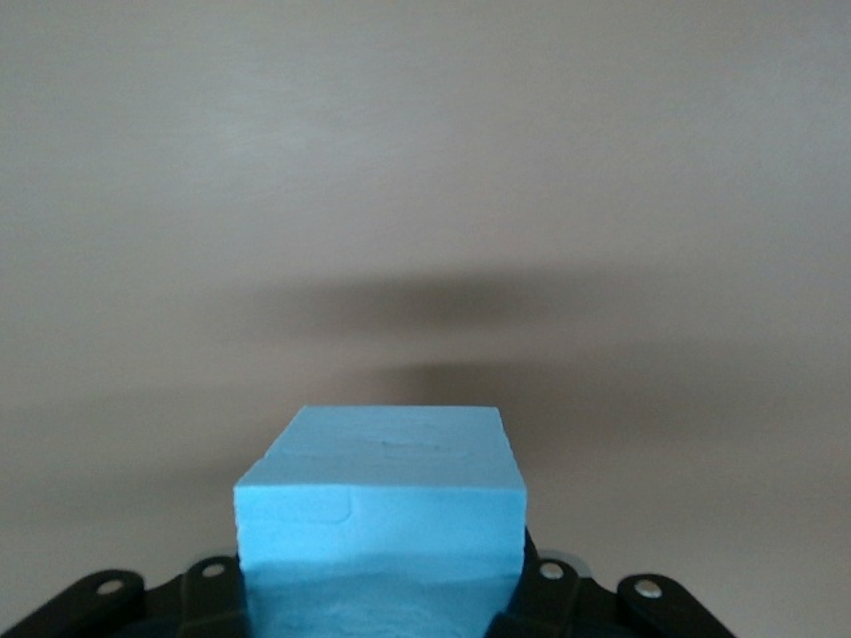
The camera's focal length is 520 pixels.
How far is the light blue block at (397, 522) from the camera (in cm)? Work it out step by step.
Real size ≈ 6.1 cm
Opposite edges: (237, 522), (524, 522)
Apparent size = 524 − 237 = 287 px
Depth = focal length × real size / apparent size = 520 × 6.1 / 287 = 11.1 cm
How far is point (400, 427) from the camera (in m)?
0.145
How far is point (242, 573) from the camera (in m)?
0.115
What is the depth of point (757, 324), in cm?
28.7
